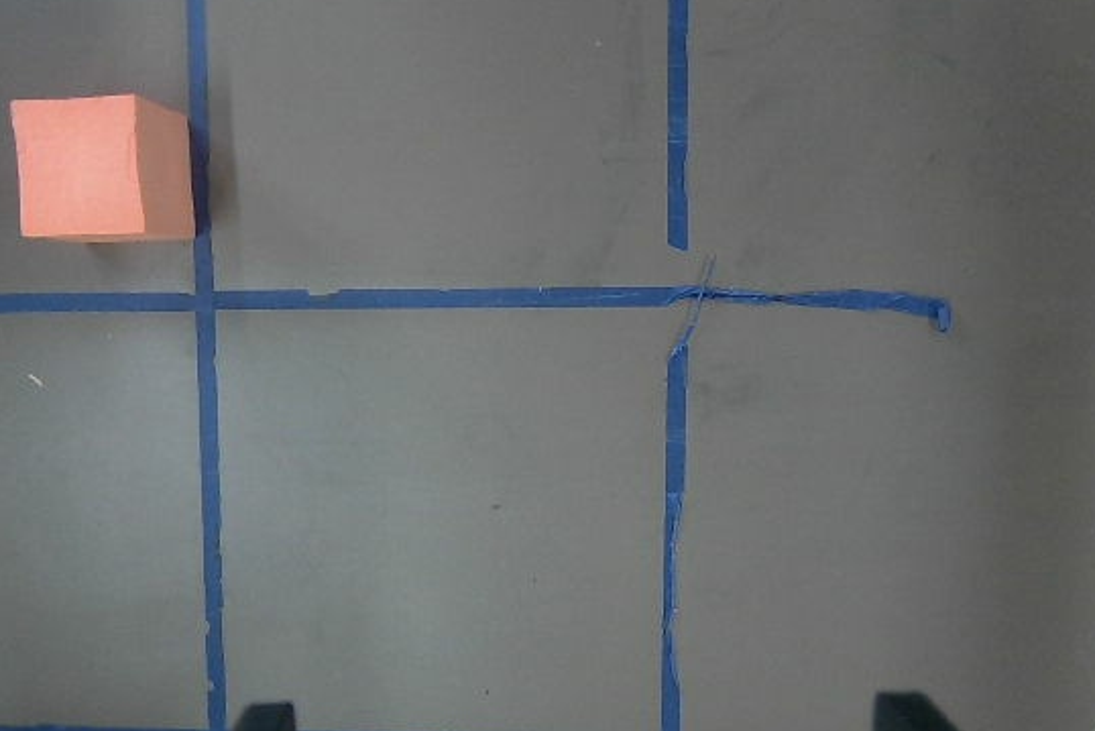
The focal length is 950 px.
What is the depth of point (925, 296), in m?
0.470
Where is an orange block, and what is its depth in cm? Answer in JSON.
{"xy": [104, 163], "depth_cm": 42.4}
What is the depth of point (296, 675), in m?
0.505
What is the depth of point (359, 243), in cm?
48.1
